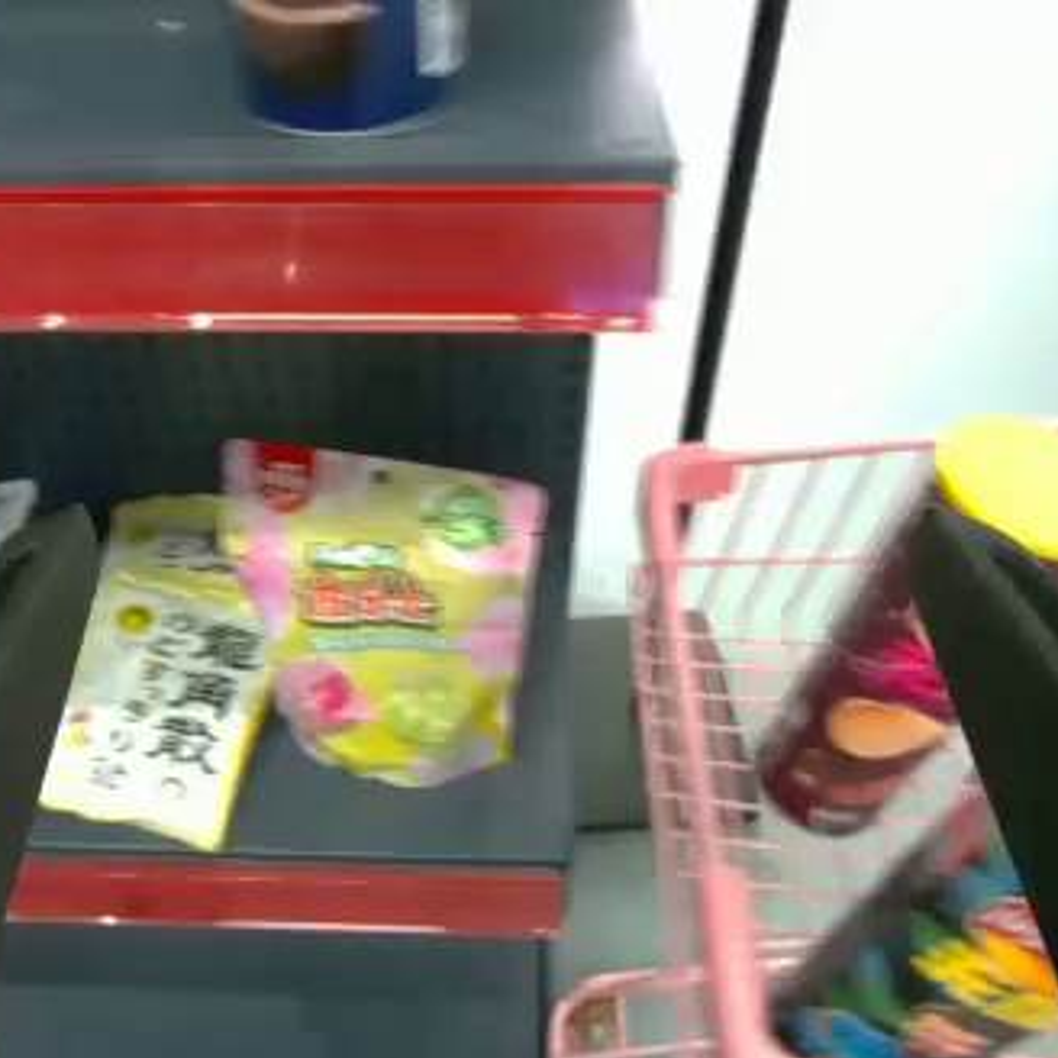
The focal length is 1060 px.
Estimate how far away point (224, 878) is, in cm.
61.9
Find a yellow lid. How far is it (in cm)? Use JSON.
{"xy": [1033, 482], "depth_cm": 37.3}
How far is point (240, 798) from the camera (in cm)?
64.1
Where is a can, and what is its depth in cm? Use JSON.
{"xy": [349, 59], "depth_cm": 29.0}
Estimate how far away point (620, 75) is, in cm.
32.7
